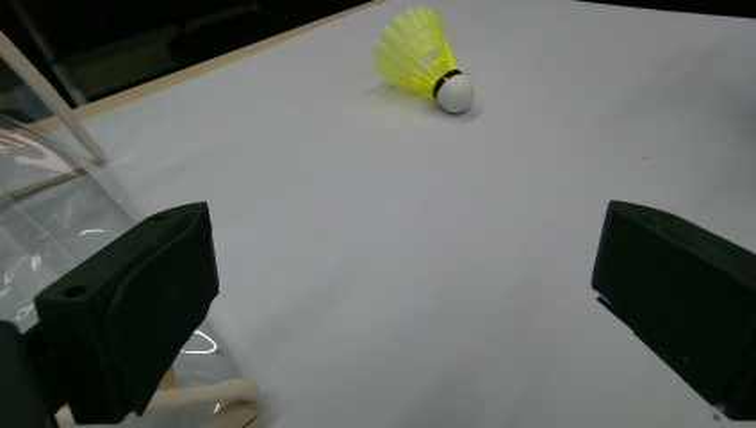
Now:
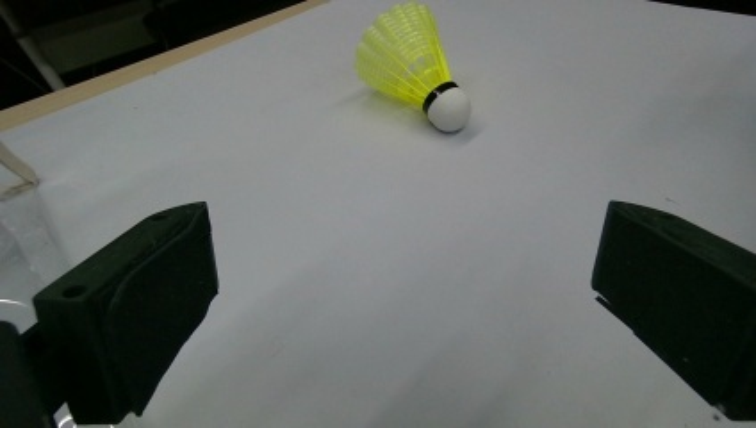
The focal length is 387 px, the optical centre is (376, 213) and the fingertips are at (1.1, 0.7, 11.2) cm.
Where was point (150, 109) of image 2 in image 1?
[195, 104]
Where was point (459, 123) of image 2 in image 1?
[464, 105]
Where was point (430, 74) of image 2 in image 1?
[438, 64]
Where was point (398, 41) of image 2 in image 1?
[410, 38]
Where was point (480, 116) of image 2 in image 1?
[483, 100]
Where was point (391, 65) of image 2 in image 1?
[405, 57]
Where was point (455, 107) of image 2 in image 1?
[460, 91]
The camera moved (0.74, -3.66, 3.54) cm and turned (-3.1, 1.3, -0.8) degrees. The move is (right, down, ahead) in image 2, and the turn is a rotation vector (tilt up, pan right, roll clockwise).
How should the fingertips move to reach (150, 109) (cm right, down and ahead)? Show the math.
Same point in image 1: (195, 104)
Lens distortion: small
Without the rotation = (195, 104) rotated by (3.1, -1.3, 0.8) degrees = (183, 77)
Shift in x = 183 - 150 = 33 px
Pixels from centre = 183 - 376 = -193 px
Depth = (focal length * move right - pixels from centre * move ahead) / shift = (387 * 0.74 - (-193) * 3.54) / 33 = (286.38 - (-683.22)) / 33 = 969.6 / 33 = 29.4 cm
Right of the camera = (x - centre x) * depth / focal length = (150 - 376) * 29.4 / 387 = -17.2 cm
Down from the camera = (y - centre y) * depth / focal length = (109 - 213) * 29.4 / 387 = -7.9 cm
From the fingertips = (right, down, depth) - fingertips = (-17.2, -7.9, 29.4) - (1.1, 0.7, 11.2) = (-18.3, -8.6, 18.2) cm
Between the fingers? no
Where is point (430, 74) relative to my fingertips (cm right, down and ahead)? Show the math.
Same point in image 1: (438, 64)
Lens distortion: small
Without the rotation = (438, 64) rotated by (3.1, -1.3, 0.8) degrees = (433, 41)
Shift in y = 41 - 74 = -33 px
Pixels from centre = 41 - 213 = -172 px
Depth = (focal length * move down - pixels from centre * move ahead) / shift = (387 * (-3.66) - (-172) * 3.54) / (-33) = (-1416.42 - (-608.88)) / (-33) = -807.54 / (-33) = 24.5 cm
Right of the camera = (x - centre x) * depth / focal length = (430 - 376) * 24.5 / 387 = 3.4 cm
Down from the camera = (y - centre y) * depth / focal length = (74 - 213) * 24.5 / 387 = -8.8 cm
From the fingertips = (right, down, depth) - fingertips = (3.4, -8.8, 24.5) - (1.1, 0.7, 11.2) = (2.3, -9.5, 13.3) cm
Between the fingers? no
